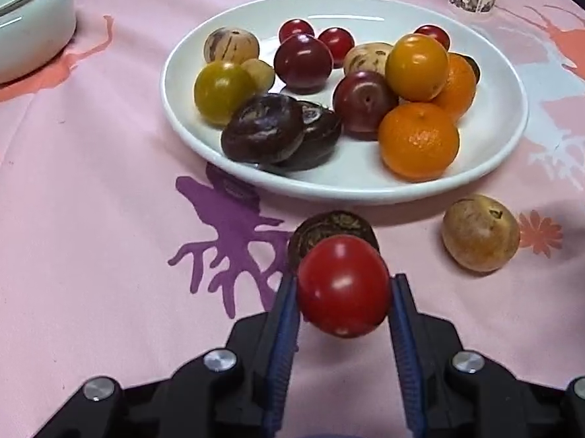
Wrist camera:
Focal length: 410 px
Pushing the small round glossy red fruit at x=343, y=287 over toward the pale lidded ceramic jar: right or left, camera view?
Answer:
left
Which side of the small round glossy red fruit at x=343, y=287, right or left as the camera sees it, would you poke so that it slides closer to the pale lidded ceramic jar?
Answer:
right
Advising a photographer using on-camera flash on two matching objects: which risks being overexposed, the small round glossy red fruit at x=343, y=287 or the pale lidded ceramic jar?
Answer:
the small round glossy red fruit
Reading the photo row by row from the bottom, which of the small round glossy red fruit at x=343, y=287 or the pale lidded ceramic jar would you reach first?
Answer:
the small round glossy red fruit
